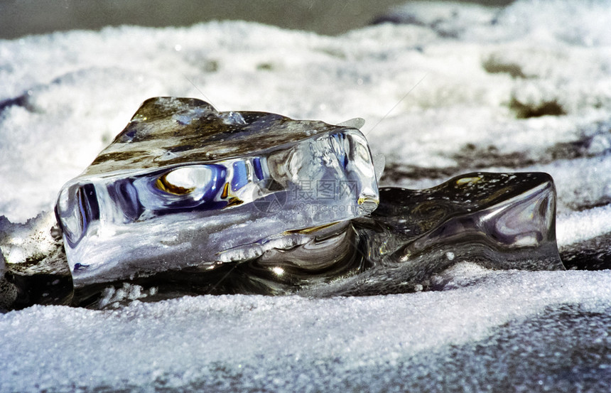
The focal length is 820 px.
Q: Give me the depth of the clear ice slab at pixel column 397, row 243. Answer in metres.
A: Roughly 0.663 metres
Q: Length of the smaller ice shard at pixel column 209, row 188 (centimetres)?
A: Roughly 24.7 centimetres
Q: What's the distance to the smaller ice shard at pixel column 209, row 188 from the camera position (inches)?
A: Roughly 24.4 inches
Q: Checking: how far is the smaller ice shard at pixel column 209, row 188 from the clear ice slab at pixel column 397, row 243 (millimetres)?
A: Roughly 160 millimetres
